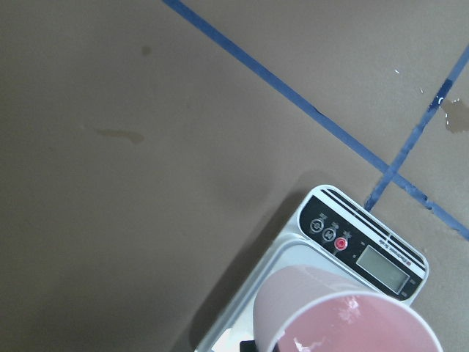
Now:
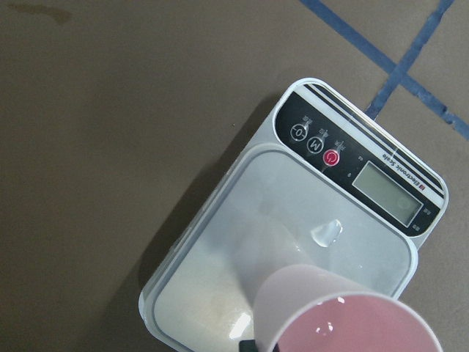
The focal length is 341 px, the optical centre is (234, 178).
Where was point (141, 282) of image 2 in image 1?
[192, 343]
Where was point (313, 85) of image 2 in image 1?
[327, 190]
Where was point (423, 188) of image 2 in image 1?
[409, 264]
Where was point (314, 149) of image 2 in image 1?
[328, 237]
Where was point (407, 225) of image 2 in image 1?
[397, 292]
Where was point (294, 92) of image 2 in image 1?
[313, 195]
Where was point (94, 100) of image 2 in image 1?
[159, 201]
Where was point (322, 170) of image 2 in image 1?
[334, 253]
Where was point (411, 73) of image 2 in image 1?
[400, 172]
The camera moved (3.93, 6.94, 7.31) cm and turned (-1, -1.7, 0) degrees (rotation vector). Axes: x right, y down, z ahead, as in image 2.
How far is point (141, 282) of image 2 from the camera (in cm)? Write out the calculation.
In image 1: (192, 343)
Lens distortion: small
With the camera's turn undone = (192, 343) rotated by (1, 1.7, 0) degrees = (203, 335)
Shift in x = 203 - 141 = 62 px
Pixels from centre = 203 - 234 = -31 px
Depth = (focal length × move right - pixels from centre × move ahead) / shift = (341 × 3.93 - (-31) × 7.31) / 62 = (1340.13 - (-226.61)) / 62 = 1566.74 / 62 = 25.3 cm
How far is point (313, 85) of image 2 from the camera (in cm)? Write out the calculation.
In image 1: (327, 190)
Lens distortion: small
With the camera's turn undone = (327, 190) rotated by (1, 1.7, 0) degrees = (338, 184)
Shift in y = 184 - 85 = 99 px
Pixels from centre = 184 - 178 = 6 px
Depth = (focal length × move down - pixels from centre × move ahead) / shift = (341 × 6.94 - 6 × 7.31) / 99 = (2366.54 - 43.86) / 99 = 2322.68 / 99 = 23.5 cm
